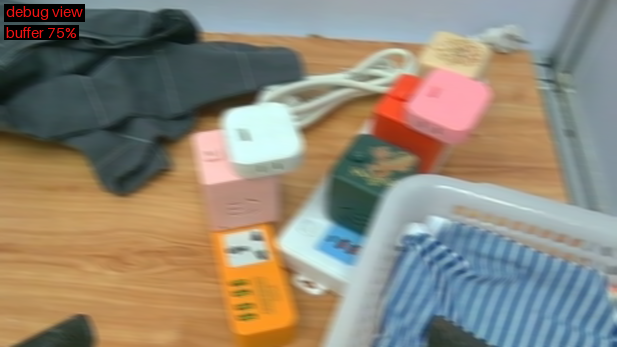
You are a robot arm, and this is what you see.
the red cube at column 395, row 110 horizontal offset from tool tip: 10 cm right.
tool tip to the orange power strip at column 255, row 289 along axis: 18 cm.
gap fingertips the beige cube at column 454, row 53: 45 cm.
